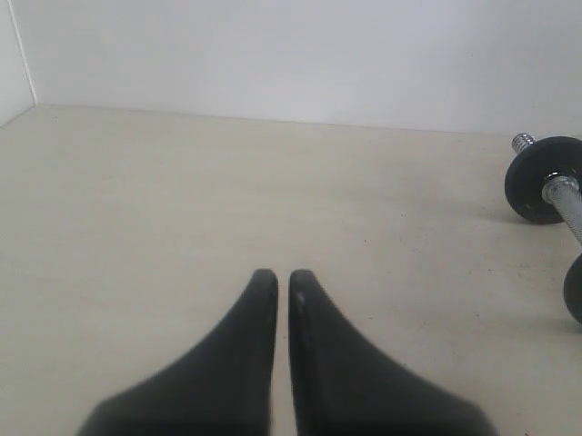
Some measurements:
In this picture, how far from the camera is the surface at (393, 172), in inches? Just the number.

21.8

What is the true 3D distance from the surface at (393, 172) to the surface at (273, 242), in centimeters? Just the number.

20.4

